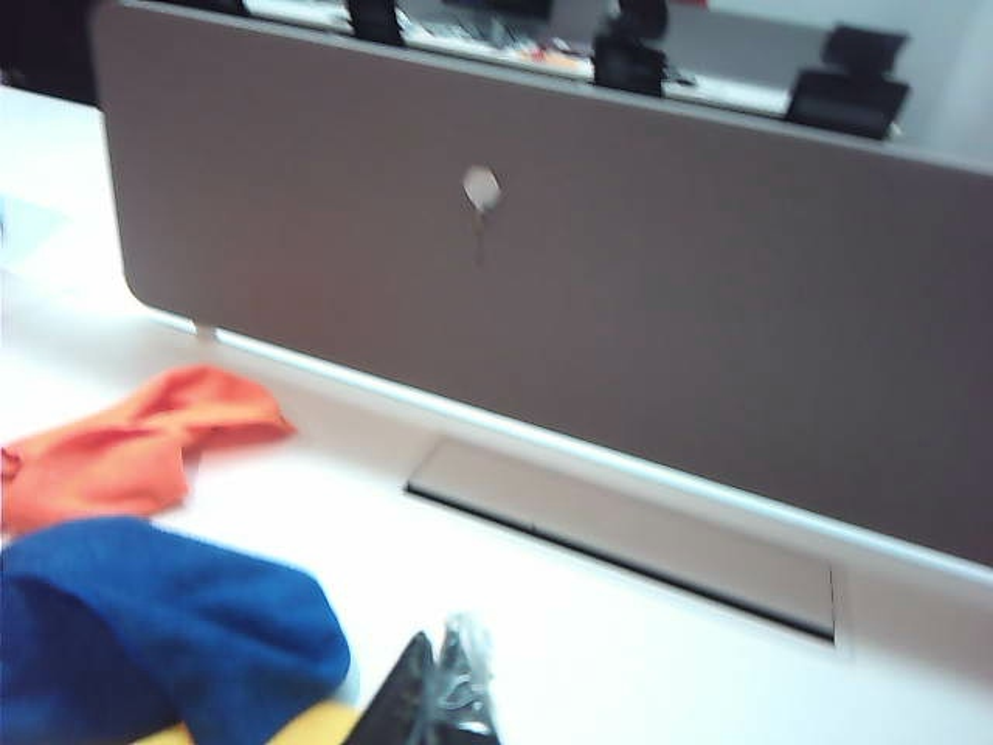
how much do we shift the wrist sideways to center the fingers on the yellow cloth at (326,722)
My estimate is 0.098 m to the left.
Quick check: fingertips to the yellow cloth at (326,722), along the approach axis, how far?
0.179 m along the approach axis.
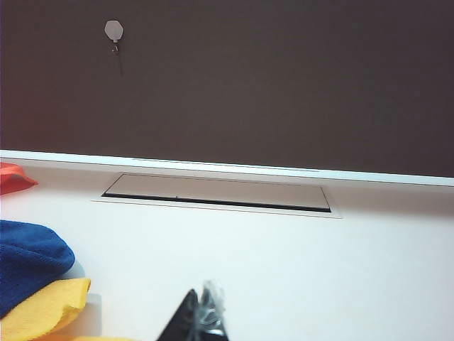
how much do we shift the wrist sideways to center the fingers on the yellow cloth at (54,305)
My estimate is 0.141 m to the left.
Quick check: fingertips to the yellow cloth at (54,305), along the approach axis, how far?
0.106 m along the approach axis.
